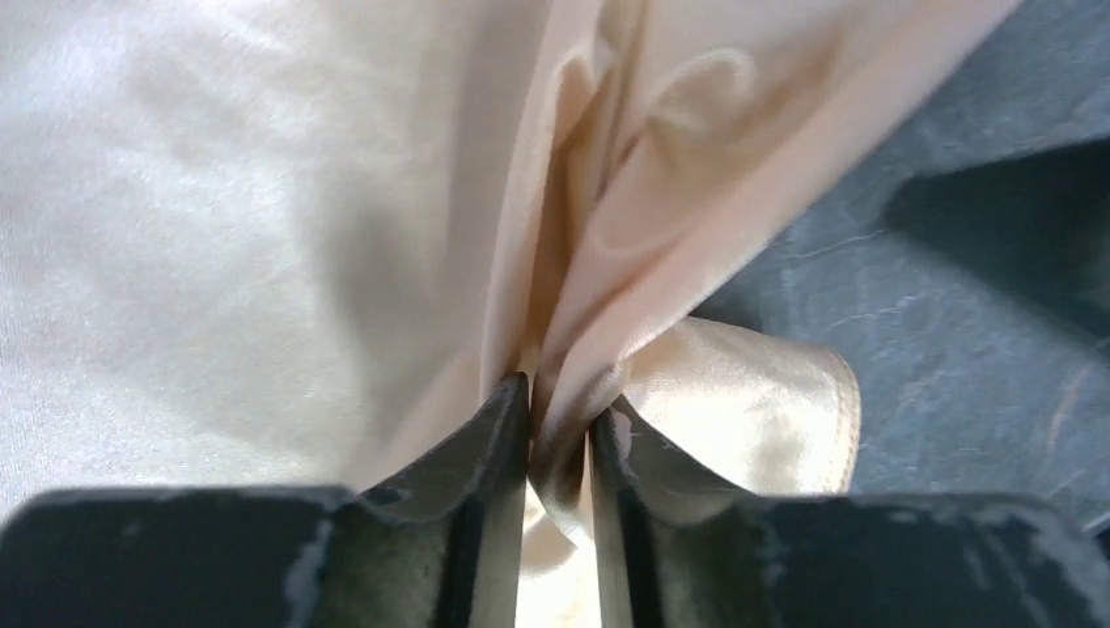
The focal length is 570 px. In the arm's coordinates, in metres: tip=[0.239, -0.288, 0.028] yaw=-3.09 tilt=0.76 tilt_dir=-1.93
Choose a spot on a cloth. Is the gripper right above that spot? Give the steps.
Cloth: at (360, 203)
Where the gripper would land: (534, 367)
Gap right in the picture: about -0.046 m
Gap up in the picture: about 0.047 m
Picture right, in the arm's axes = (cos(yaw), sin(yaw)) = (cos(-3.09), sin(-3.09)) = (-0.999, -0.052)
Picture up, in the arm's axes = (-sin(yaw), cos(yaw)) = (0.052, -0.999)
Move = gap right * picture right + gap up * picture up = -0.046 * (-0.999, -0.052) + 0.047 * (0.052, -0.999) = (0.048, -0.045) m
Target = tip + move = (0.239, -0.288) + (0.048, -0.045) = (0.287, -0.333) m
Length of the move = sqrt(0.048^2 + (-0.045)^2) = 0.066 m
Lined up (within 0.02 m)? 0.066 >= 0.02, so no
